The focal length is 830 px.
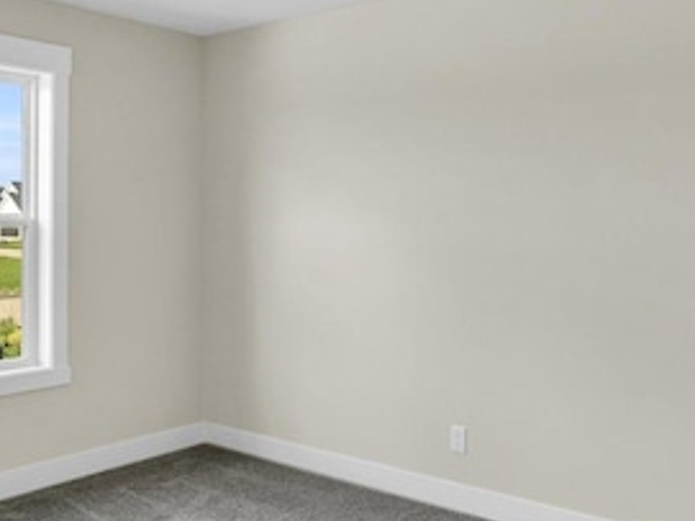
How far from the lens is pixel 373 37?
13.8 feet

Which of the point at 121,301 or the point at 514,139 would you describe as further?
the point at 121,301

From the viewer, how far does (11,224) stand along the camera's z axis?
4150mm

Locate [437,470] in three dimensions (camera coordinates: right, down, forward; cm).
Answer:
(42, 100, 407)

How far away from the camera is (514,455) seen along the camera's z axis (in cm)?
382

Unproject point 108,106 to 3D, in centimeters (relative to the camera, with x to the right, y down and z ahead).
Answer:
(-131, -85, 443)

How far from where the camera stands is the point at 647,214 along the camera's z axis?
134 inches

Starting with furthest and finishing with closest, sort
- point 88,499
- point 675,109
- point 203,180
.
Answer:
point 203,180, point 88,499, point 675,109

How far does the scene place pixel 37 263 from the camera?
4.26m

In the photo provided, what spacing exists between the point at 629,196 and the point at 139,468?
2890 mm

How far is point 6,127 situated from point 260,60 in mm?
1450

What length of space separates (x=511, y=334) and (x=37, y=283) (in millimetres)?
2415

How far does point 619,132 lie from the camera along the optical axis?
136 inches

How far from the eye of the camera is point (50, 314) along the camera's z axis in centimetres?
423

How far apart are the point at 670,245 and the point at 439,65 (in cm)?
136

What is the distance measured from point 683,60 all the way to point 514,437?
175cm

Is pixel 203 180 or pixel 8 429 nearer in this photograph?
pixel 8 429

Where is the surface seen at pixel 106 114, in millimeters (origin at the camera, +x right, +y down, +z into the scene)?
(-1323, -802, 4417)

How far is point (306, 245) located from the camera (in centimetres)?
454

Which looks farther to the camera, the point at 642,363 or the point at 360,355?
the point at 360,355

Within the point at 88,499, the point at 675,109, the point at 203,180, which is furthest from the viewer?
the point at 203,180

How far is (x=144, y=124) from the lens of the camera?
4.64 m

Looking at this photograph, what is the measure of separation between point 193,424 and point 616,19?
3265 mm
